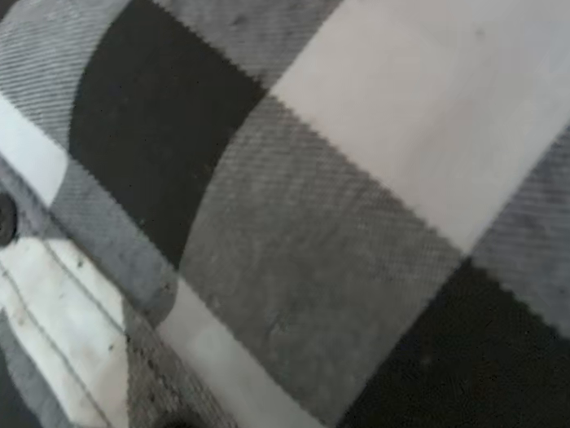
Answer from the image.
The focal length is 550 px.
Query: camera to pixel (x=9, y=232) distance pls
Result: 12.9 cm.
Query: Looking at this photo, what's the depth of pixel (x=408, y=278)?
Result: 9.2 cm.
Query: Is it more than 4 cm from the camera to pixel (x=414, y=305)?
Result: Yes.
